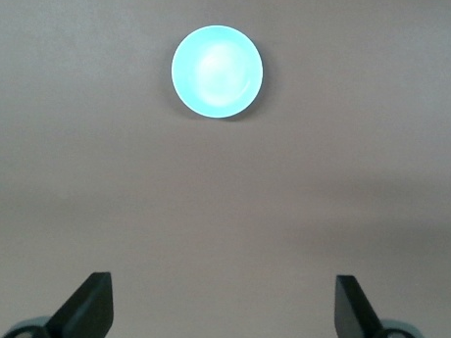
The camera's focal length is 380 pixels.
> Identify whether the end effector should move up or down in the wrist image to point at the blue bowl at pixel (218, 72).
up
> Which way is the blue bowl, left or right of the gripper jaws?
left
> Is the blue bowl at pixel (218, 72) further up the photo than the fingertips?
yes
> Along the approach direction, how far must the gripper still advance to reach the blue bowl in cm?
38.3
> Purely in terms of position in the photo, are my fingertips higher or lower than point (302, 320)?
higher
